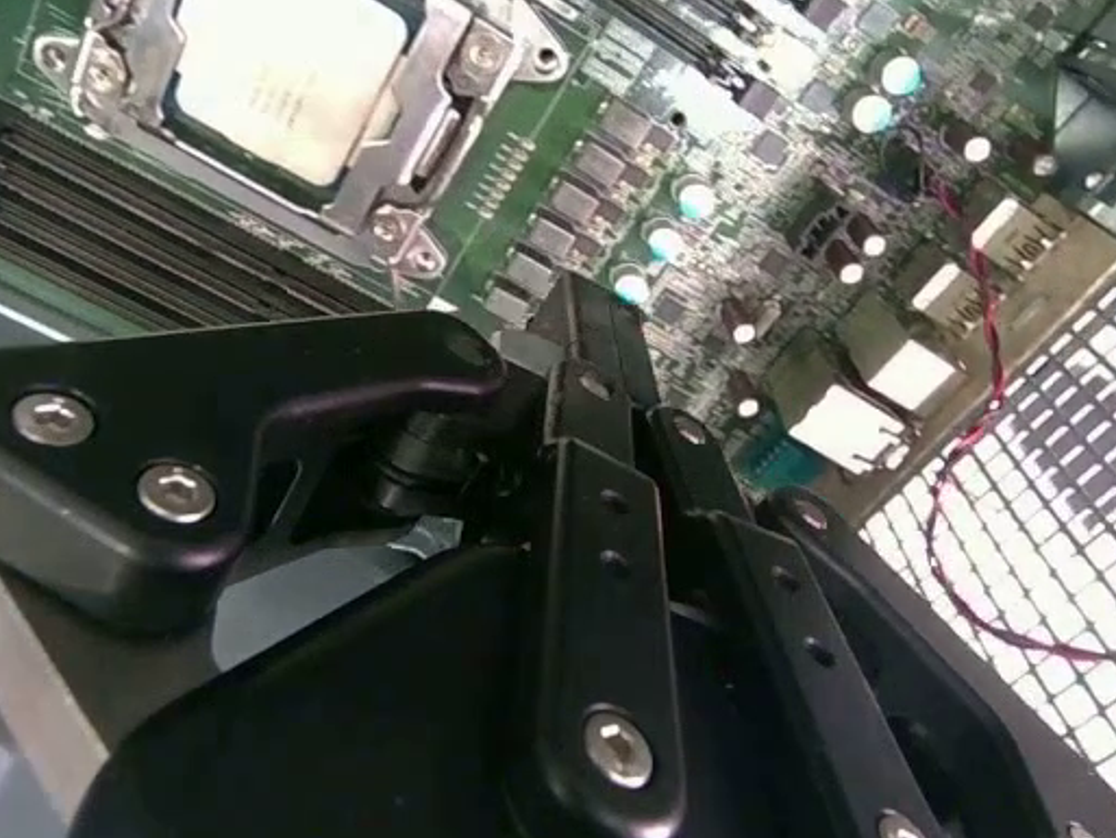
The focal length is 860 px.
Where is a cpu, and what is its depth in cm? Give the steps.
Pixel: (290, 59)
Edge pixels: (184, 4), (373, 107)
Size in pixels = √((373 − 184)² + (107 − 4)²) = 215 px
Real size ≈ 4.4 cm
Depth = focal length × real size ÷ size in pixels = 860 × 4.4 ÷ 215 = 17.6 cm
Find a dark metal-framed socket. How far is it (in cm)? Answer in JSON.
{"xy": [403, 177], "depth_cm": 19.9}
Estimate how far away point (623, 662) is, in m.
0.071
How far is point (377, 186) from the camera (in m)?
0.200
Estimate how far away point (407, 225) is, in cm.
20.7
